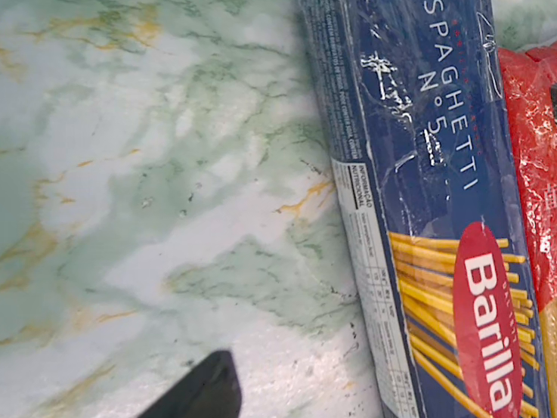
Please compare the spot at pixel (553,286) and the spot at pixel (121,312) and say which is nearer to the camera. spot at pixel (121,312)
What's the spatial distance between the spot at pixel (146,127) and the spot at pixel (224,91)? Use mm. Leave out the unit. 24
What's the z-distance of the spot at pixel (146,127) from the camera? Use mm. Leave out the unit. 181
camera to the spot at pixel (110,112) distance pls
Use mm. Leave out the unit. 177
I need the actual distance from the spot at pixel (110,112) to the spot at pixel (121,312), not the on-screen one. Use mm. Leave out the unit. 56
